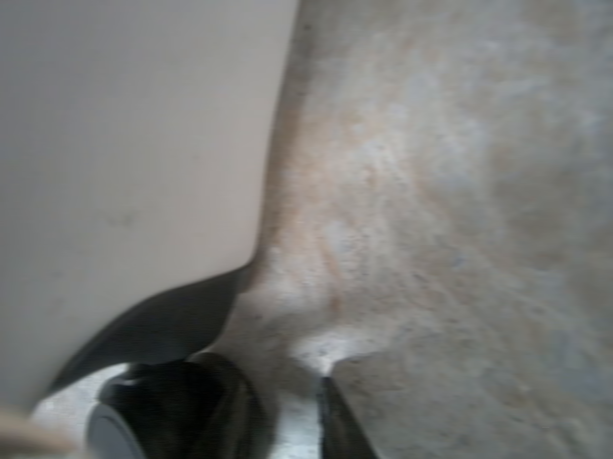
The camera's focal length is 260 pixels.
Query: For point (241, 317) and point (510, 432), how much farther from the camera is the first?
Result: 39 mm.
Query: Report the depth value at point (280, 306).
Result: 103 mm.
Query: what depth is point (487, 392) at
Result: 75 mm.
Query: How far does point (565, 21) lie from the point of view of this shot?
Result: 70 mm.
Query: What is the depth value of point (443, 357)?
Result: 79 mm.
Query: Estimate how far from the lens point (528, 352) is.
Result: 72 mm.
